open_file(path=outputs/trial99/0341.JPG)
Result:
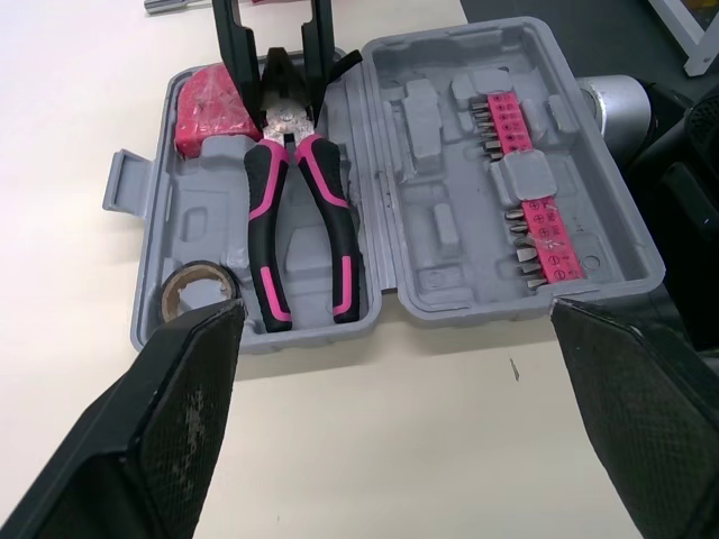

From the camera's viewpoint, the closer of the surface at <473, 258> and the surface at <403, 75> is the surface at <473, 258>.
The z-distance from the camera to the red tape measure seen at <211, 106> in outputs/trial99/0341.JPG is 0.27 metres.
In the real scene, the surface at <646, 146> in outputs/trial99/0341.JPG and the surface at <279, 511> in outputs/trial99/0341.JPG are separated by 0.34 metres, point to point.
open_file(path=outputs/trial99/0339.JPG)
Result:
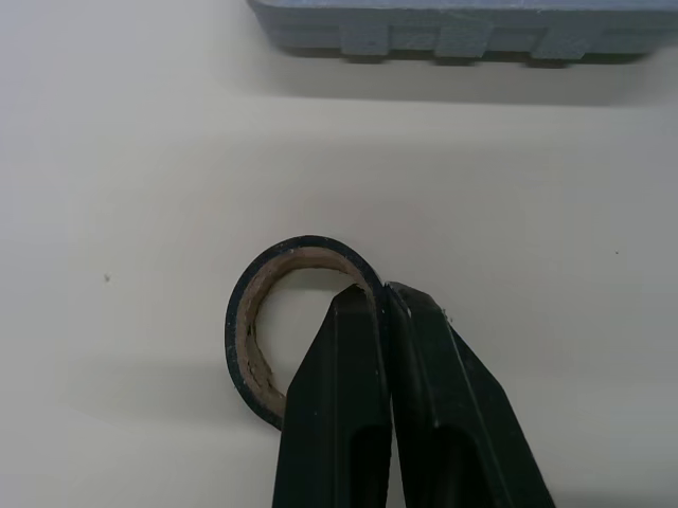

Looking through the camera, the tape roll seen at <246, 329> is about 0.09 metres away.
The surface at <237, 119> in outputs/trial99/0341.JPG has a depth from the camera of 0.26 metres.
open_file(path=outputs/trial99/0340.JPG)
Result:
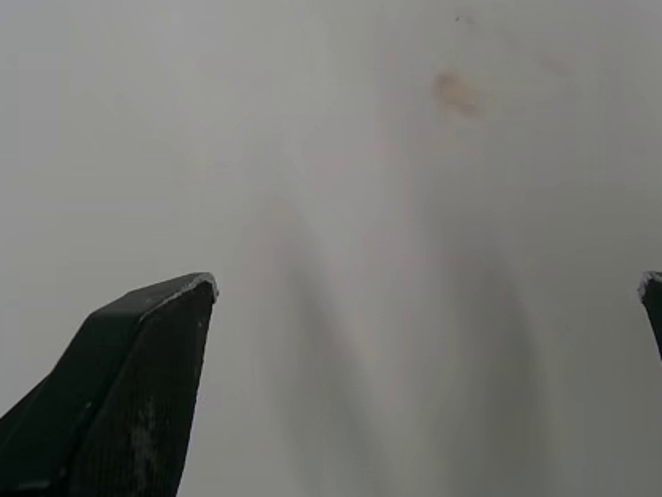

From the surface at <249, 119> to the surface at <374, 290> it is 0.05 metres.
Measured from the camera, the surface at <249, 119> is 0.15 metres away.
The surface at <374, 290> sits 0.14 metres from the camera.
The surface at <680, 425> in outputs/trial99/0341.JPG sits 0.06 metres from the camera.
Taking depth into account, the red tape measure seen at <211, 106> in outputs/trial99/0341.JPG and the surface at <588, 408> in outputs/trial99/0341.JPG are 0.26 metres apart.
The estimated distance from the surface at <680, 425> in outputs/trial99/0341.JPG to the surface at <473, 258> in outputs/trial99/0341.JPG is 0.16 metres.
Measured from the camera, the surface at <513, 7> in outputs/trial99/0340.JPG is 0.14 metres away.
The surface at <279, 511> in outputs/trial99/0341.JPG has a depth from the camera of 0.18 metres.
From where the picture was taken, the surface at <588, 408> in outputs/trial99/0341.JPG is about 0.09 metres away.
